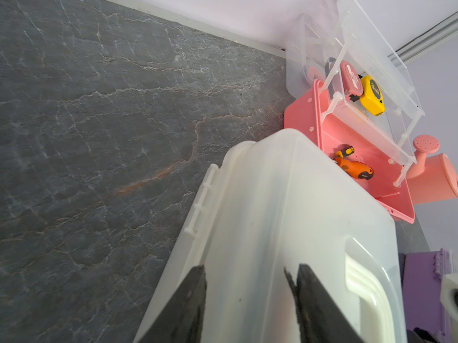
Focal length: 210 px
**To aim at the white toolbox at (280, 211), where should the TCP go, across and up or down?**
Shift it 1.9 cm to the right and 1.4 cm up.

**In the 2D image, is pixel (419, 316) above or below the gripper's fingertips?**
In the 2D image, pixel (419, 316) is below the gripper's fingertips.

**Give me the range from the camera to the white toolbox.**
Approximately 11.3 cm.

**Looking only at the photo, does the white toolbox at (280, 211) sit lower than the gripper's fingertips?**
No.

